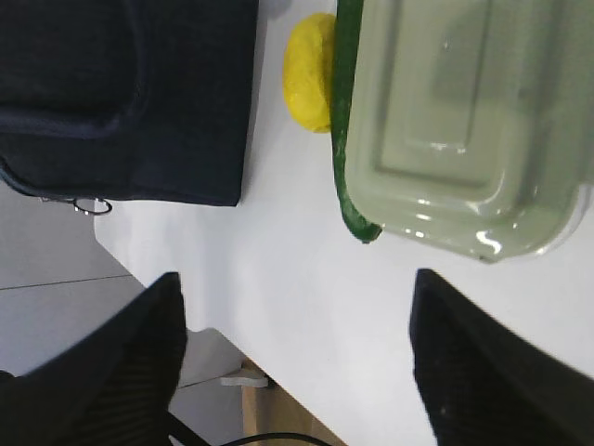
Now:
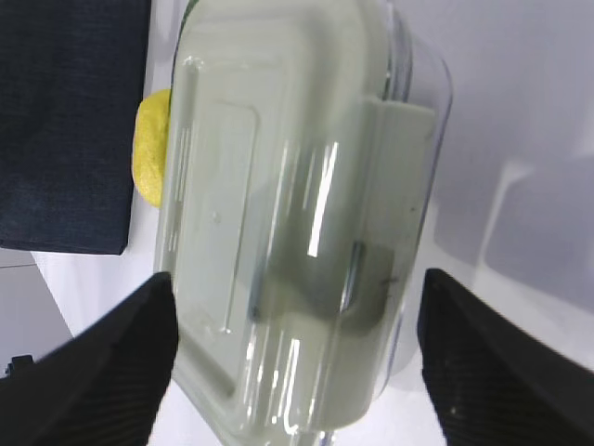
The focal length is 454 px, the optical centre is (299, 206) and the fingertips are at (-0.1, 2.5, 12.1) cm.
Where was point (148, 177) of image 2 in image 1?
[305, 91]
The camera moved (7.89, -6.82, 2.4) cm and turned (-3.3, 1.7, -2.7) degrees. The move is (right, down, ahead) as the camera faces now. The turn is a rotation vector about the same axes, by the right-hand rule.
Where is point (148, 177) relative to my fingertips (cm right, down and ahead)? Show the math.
In image 1: (305, 91)
Lens distortion: small
With the camera's turn undone = (305, 91) rotated by (3.3, -1.7, 2.7) degrees = (298, 63)
Parallax in x = 298 - 148 = 150 px
Pixels from centre = 298 - 299 = -1 px
Depth = (focal length × move right - pixels from centre × move ahead) / parallax = (454 × 7.89 - (-1) × 2.4) / 150 = (3582.06 - (-2.4)) / 150 = 3584.46 / 150 = 23.9 cm
Right of the camera = (x - centre x) × depth / focal length = (148 - 299) × 23.9 / 454 = -7.9 cm
Down from the camera = (y - centre y) × depth / focal length = (177 - 206) × 23.9 / 454 = -1.5 cm
From the fingertips = (right, down, depth) - fingertips = (-7.9, -1.5, 23.9) - (-0.1, 2.5, 12.1) = (-7.8, -4.0, 11.8) cm
Between the fingers? no
